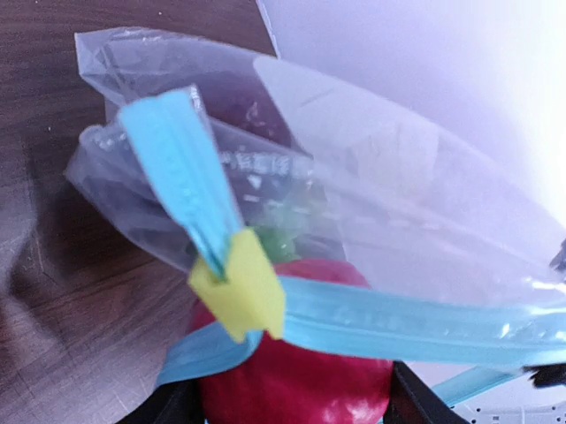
Query: distance from camera to the light blue zipper @ (398, 322) in cm?
Result: 6.5 centimetres.
Query: i need the depth for point (416, 338)
(in cm)
Result: 6.5 centimetres.
Query: Find which of point (530, 158) and the pink-red fruit @ (296, 380) lies farther from the camera.
Result: Point (530, 158).
Query: Which is closer to the camera if you compare point (448, 18) and point (333, 321)?
Result: Point (333, 321).
